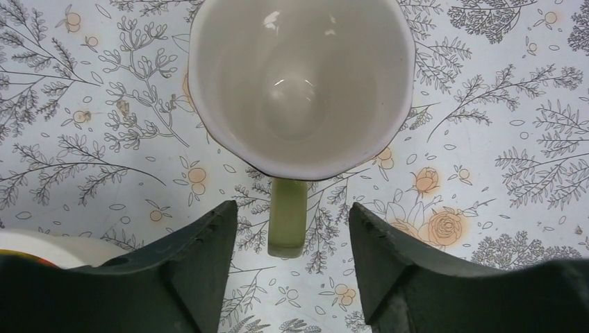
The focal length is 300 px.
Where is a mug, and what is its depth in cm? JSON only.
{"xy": [287, 50], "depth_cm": 13.7}
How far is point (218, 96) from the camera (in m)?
0.12
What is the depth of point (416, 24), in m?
0.22
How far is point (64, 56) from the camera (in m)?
0.21
